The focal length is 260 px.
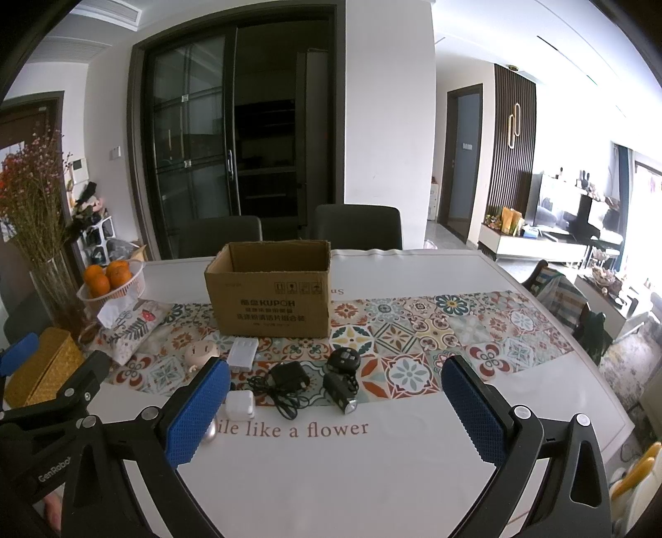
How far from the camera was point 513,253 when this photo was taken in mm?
2287

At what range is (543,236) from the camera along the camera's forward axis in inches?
91.29

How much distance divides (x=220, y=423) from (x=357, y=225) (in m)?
0.875

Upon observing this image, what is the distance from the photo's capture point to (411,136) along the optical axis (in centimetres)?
139.6

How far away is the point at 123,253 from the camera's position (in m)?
1.439

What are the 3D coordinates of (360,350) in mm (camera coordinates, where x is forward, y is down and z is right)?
(476, 126, 49)

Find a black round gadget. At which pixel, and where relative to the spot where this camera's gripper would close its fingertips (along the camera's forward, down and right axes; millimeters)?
(344,359), offset (294, 91, 14)

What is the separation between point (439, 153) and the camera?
126.47 inches

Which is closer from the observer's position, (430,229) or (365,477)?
(365,477)

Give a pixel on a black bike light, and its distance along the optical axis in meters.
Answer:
(339, 391), 0.365 meters

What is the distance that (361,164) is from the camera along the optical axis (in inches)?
58.14

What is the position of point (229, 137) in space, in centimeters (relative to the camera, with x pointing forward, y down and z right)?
(139.1, -98.5, -70.1)

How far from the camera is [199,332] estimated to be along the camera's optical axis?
50.9 centimetres

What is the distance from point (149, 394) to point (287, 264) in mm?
410

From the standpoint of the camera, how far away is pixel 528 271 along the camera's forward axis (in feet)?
7.351

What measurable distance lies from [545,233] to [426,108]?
2.359m

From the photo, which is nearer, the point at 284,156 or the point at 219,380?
the point at 219,380

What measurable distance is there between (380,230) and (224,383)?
98.5 centimetres

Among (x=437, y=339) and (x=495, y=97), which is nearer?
(x=437, y=339)
